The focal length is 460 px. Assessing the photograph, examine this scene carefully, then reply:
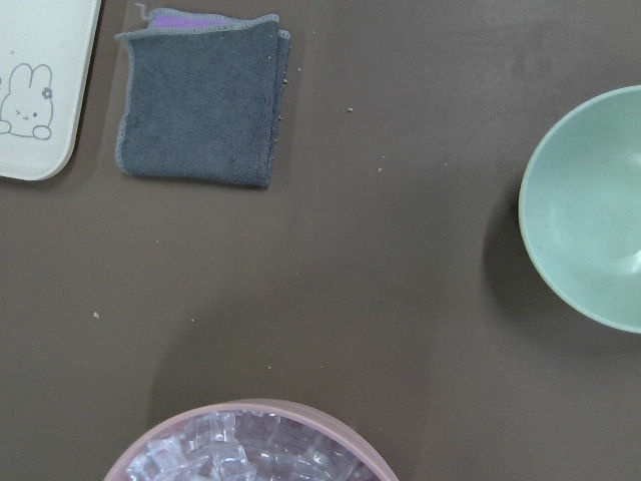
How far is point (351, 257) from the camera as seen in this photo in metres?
0.336

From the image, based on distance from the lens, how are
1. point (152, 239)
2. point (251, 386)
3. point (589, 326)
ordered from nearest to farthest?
point (589, 326) < point (251, 386) < point (152, 239)

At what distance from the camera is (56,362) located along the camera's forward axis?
1.242 feet

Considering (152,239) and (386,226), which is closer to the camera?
(386,226)

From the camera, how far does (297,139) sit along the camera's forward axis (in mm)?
349

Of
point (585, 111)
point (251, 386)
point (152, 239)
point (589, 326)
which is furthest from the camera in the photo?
point (152, 239)

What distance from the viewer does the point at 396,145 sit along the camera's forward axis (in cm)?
33.4

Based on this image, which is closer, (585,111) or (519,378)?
(585,111)

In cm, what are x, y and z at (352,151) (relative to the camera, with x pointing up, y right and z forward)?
(6.4, 2.2, 34.0)

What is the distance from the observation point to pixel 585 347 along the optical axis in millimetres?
303

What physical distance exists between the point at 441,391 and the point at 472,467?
54mm

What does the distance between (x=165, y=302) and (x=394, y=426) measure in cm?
19.5

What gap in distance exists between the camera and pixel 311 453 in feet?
0.900

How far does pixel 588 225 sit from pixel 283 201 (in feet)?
0.682

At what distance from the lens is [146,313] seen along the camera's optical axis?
0.365 m

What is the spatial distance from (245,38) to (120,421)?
312mm

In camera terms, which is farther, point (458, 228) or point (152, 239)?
point (152, 239)

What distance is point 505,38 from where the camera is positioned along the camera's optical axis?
0.323 m

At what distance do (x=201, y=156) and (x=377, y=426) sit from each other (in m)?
0.234

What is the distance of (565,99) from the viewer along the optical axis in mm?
313

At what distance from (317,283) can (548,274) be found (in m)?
0.153

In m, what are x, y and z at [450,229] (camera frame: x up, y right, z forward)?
(0.006, 0.090, 0.324)

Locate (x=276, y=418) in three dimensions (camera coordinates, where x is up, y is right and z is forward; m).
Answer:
(-0.105, -0.026, 0.272)
